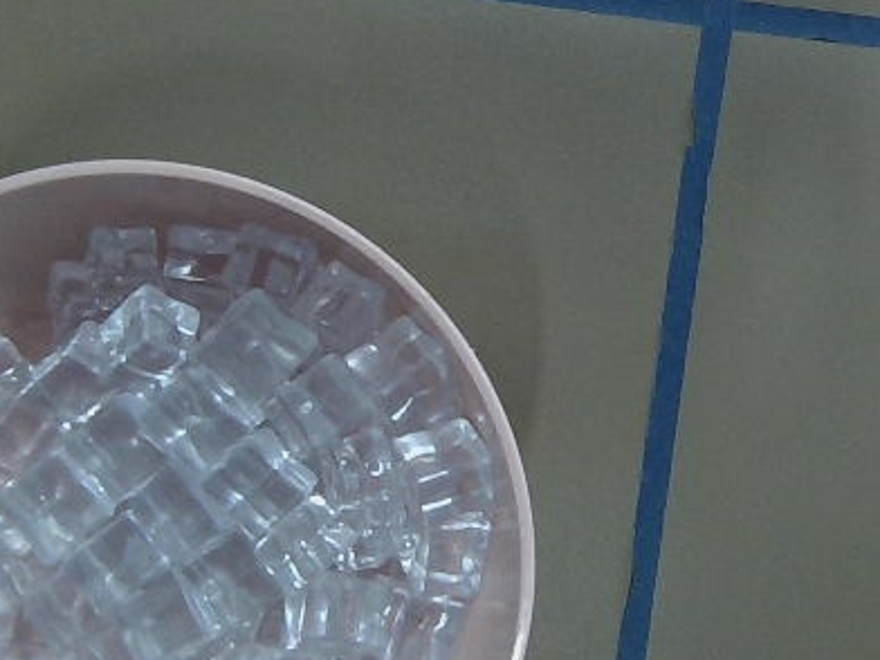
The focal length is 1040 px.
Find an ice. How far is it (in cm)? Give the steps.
Pixel: (340, 301)
Edge pixels: (308, 285), (376, 334)
Span in the image = √((376 - 308)² + (334 - 285)²) = 84 px
True span ≈ 2.4 cm
Distance = focal length · true span / span in the image = 1040 · 2.4 / 84 = 29.7 cm
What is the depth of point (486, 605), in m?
0.300
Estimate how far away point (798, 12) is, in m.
0.348
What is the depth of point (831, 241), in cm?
35.3
